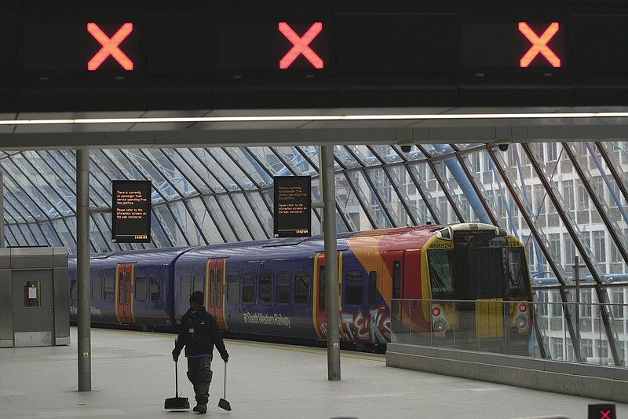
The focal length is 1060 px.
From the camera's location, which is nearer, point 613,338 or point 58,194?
point 613,338

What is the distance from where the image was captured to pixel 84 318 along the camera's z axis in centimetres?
1578

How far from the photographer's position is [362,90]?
25.4ft

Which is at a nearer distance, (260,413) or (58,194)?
(260,413)

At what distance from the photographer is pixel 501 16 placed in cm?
763

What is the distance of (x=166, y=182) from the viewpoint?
41.1 m

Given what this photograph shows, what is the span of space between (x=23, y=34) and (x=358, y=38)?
2358mm

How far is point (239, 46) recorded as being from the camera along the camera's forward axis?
7.53m

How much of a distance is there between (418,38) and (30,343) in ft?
69.4

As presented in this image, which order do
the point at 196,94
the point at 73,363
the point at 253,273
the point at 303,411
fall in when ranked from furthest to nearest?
1. the point at 253,273
2. the point at 73,363
3. the point at 303,411
4. the point at 196,94

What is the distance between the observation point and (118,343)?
27.6 meters

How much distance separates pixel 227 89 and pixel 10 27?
155 centimetres

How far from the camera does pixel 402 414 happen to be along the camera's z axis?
12531mm

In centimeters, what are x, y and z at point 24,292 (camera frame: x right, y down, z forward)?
(-729, 210, 2659)

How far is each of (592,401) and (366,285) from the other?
389 inches

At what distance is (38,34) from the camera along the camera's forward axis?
24.0ft

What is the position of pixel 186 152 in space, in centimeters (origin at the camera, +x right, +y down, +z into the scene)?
(-448, -199, 3709)

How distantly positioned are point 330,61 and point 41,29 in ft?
6.66

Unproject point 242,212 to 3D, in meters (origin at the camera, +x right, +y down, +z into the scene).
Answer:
(-2.58, 0.11, 38.38)

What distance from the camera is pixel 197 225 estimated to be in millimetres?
41031

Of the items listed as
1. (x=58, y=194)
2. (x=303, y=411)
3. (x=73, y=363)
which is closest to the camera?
(x=303, y=411)

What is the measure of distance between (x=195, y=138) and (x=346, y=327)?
44.0 ft

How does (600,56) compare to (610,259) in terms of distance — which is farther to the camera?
(610,259)
